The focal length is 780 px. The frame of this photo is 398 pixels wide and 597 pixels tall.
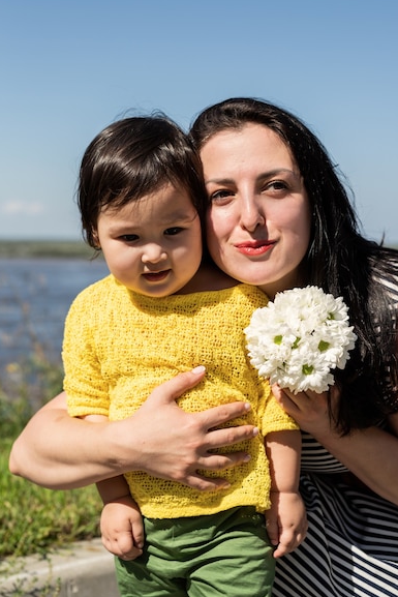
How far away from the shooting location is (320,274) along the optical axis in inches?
93.8

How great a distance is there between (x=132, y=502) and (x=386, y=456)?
0.77 meters

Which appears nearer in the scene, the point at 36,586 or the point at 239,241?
the point at 239,241

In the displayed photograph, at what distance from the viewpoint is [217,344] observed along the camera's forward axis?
2.25m

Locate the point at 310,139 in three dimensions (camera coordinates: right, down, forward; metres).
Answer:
(0.35, -0.50, 2.42)

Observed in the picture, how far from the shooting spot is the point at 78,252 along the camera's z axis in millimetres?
48406

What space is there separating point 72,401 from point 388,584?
3.72ft

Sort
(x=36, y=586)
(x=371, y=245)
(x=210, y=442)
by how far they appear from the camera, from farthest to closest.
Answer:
1. (x=36, y=586)
2. (x=371, y=245)
3. (x=210, y=442)

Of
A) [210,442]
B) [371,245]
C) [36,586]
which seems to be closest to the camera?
[210,442]

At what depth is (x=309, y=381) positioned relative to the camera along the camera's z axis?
2058 millimetres

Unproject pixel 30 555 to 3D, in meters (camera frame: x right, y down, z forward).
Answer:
(-0.73, 1.12, 3.38)

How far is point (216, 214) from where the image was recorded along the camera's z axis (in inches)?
90.5

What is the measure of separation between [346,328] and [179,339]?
49 centimetres

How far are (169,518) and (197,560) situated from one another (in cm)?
14

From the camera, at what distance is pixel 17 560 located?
331 centimetres

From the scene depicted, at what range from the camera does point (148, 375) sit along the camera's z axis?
7.55 feet

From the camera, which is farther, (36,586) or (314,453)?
(36,586)

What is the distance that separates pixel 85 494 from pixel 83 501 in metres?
0.15

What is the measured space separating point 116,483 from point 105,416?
21 centimetres

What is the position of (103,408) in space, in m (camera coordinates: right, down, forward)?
(-0.30, 0.34, 2.42)

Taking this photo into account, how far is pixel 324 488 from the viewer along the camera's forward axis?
8.58 ft

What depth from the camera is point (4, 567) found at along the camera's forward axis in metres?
3.24
